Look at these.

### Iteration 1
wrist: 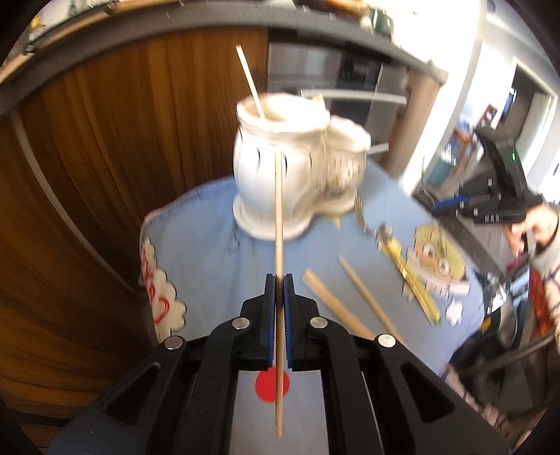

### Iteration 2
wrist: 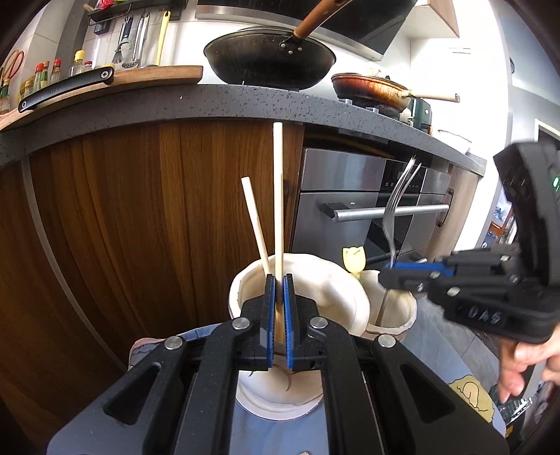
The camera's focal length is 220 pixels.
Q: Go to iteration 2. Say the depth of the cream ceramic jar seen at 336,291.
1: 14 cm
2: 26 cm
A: 1
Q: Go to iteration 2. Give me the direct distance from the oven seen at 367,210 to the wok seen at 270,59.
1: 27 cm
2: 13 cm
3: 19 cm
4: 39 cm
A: 4
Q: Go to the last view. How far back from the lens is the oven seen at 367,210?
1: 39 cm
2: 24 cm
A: 1
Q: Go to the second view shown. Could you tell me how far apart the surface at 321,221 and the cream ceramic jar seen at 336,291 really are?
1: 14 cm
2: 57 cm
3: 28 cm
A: 3
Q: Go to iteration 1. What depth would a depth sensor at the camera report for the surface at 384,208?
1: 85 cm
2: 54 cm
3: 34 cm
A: 3
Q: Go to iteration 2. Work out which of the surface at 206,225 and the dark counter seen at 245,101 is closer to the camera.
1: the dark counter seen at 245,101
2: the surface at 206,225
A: 1
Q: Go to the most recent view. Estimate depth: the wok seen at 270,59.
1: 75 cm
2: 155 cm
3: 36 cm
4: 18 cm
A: 3
